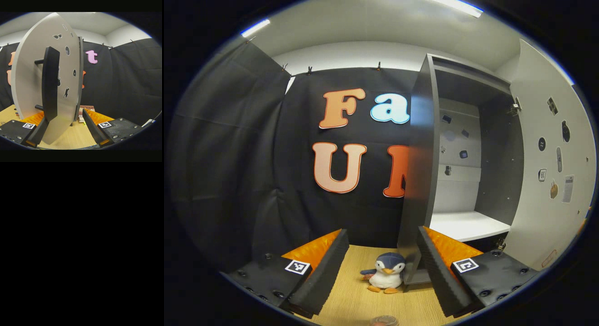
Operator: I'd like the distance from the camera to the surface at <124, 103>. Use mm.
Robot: 921 millimetres
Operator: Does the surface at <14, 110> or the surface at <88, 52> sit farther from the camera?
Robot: The surface at <88, 52>
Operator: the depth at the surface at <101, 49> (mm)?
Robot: 1121 millimetres
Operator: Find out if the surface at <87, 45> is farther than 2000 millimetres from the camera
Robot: No
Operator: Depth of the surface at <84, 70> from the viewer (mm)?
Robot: 1025 millimetres
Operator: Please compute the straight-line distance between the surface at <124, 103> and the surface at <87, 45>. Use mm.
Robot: 1119 millimetres
